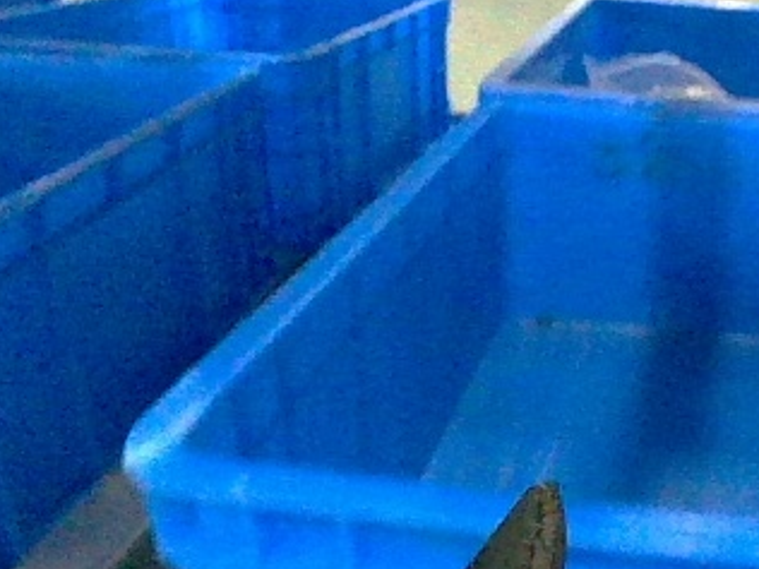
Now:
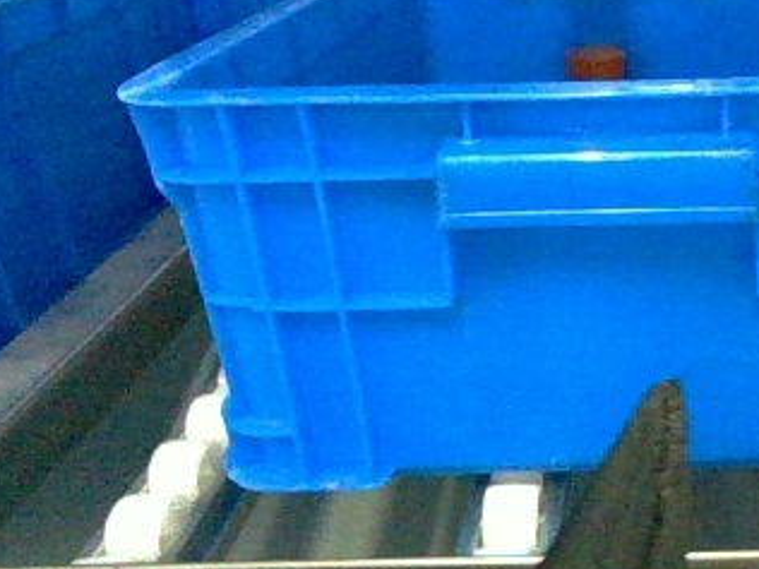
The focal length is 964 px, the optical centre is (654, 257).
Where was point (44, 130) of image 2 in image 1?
[78, 318]
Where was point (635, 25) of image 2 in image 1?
[732, 214]
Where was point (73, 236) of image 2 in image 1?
[95, 427]
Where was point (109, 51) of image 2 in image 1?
[164, 205]
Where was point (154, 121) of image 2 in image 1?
[167, 492]
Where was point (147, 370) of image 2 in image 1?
out of view
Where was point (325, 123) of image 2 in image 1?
[370, 530]
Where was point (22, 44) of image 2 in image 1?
[66, 227]
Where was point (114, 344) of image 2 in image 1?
out of view
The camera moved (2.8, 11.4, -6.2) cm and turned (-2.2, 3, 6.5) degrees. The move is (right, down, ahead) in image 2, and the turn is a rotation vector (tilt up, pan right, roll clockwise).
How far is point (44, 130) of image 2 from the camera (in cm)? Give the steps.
Match in image 1: (78, 318)
Lens distortion: small
With the camera's turn undone = (78, 318) rotated by (2.2, -3, -6.5) degrees = (18, 352)
Shift in y = 352 - 130 = 222 px
Pixels from centre = 352 - 257 = 95 px
Depth = (focal length · move down - pixels from centre · move ahead) / shift = (964 · 11.4 - 95 · (-6.2)) / 222 = (10989.6 - (-589)) / 222 = 11578.6 / 222 = 52.2 cm
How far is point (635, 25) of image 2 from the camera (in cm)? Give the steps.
Match in image 1: (732, 214)
Lens distortion: small
With the camera's turn undone = (732, 214) rotated by (2.2, -3, -6.5) degrees = (674, 171)
Shift in y = 171 - 25 = 146 px
Pixels from centre = 171 - 257 = -86 px
Depth = (focal length · move down - pixels from centre · move ahead) / shift = (964 · 11.4 - (-86) · (-6.2)) / 146 = (10989.6 - 533.2) / 146 = 10456.4 / 146 = 71.6 cm
